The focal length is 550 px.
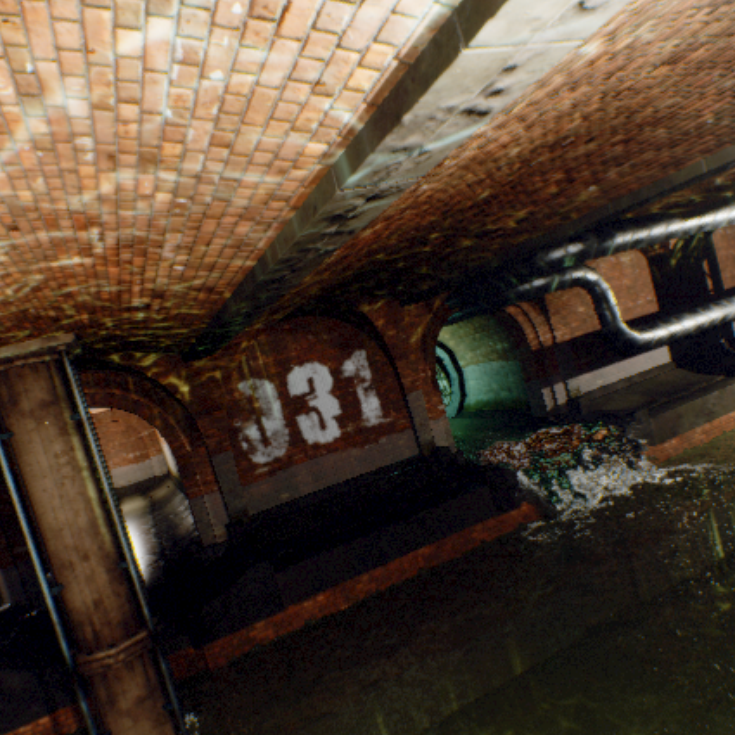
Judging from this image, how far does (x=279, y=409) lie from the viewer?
12.7m

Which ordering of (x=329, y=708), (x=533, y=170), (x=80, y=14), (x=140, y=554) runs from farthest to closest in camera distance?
(x=140, y=554) → (x=329, y=708) → (x=533, y=170) → (x=80, y=14)

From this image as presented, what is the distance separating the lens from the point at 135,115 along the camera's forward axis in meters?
2.50

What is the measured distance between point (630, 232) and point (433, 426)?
6096 mm

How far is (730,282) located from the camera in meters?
19.6

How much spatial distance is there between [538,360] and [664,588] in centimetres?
665

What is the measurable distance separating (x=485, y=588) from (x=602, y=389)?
302 inches

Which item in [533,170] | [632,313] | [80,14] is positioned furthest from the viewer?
[632,313]

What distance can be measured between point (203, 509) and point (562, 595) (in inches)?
333

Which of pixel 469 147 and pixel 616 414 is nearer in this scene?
pixel 469 147

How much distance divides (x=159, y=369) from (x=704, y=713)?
502 inches

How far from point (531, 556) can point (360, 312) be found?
673cm

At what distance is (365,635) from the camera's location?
35.0ft

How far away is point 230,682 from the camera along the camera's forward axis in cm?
951

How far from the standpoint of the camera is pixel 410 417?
46.0 ft

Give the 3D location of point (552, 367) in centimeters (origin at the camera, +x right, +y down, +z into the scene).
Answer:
(517, 7, 1602)

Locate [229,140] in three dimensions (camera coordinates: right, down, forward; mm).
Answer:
(-700, -1119, 2821)

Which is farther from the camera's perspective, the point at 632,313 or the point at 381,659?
the point at 632,313

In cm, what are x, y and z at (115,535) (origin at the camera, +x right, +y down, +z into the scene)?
(-361, 241, 753)

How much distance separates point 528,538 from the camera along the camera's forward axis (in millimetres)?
11650

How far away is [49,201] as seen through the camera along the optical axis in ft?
10.6

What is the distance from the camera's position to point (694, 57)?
170 inches
